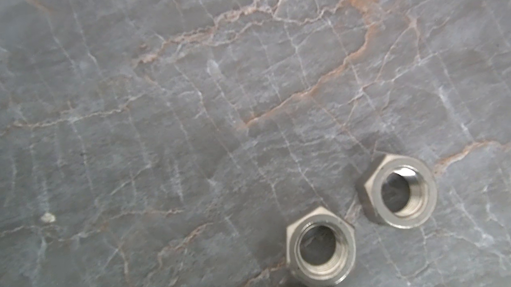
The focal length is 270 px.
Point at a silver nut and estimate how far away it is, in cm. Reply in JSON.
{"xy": [406, 216], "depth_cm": 9.5}
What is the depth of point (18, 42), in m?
0.10
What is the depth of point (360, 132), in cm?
10.7
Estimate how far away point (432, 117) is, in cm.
11.0
